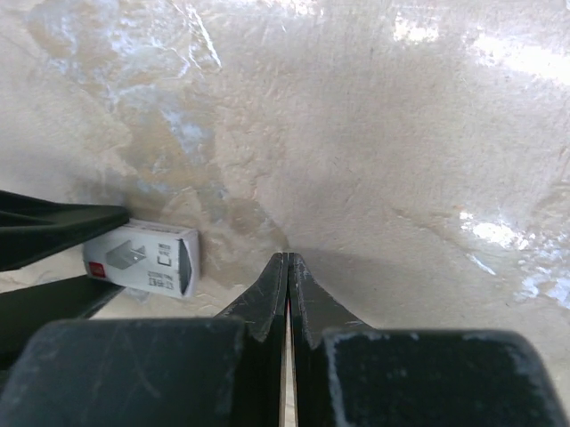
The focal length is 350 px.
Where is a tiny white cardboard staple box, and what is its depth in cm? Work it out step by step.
Location: (143, 255)
Endpoints: (83, 247), (199, 265)
Size in the image = sqrt((199 - 83)^2 + (265 - 247)^2) = 117 px
True size ≈ 5.8 cm
Depth = focal length * true size / size in the image = 350 * 5.8 / 117 = 17.4 cm
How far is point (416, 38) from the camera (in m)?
0.114
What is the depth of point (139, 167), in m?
0.167
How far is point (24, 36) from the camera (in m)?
0.160
